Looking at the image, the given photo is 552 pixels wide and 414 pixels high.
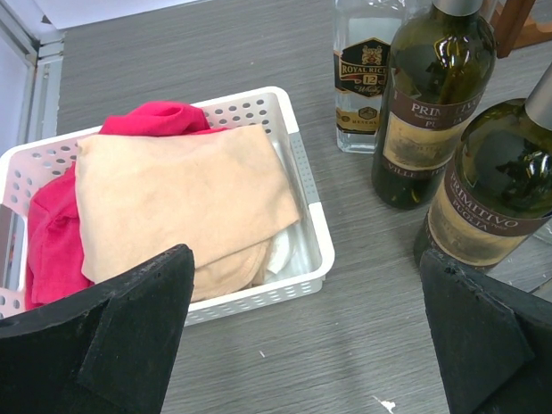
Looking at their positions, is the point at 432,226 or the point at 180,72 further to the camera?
the point at 180,72

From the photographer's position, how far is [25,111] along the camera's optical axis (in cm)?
59.0

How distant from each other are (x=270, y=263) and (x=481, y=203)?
7.88 inches

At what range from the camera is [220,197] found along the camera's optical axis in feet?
1.136

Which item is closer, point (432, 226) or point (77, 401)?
point (77, 401)

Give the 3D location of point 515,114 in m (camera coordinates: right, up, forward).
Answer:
(0.127, 0.049, 0.191)

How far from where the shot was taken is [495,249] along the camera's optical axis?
249mm

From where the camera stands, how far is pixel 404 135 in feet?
0.971

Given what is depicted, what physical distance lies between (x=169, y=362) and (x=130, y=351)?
0.098ft

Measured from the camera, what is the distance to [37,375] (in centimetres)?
6.9

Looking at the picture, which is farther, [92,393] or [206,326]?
[206,326]

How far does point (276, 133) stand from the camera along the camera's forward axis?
0.437m

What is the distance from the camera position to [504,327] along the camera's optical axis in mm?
79

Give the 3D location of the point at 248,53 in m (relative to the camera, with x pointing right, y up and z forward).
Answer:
(-0.037, 0.218, 0.550)

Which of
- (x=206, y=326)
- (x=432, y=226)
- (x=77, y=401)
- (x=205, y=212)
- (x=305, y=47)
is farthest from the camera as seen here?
(x=305, y=47)

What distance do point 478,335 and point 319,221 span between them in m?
0.233

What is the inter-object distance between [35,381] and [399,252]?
1.182 feet

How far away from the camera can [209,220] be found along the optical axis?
33.6 cm

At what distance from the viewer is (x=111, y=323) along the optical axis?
0.092 metres

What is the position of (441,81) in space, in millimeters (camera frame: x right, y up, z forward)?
(108, 82, 241)

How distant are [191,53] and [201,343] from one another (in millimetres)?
401

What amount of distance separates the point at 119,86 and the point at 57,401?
0.552m

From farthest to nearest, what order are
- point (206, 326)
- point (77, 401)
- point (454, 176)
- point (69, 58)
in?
1. point (69, 58)
2. point (206, 326)
3. point (454, 176)
4. point (77, 401)
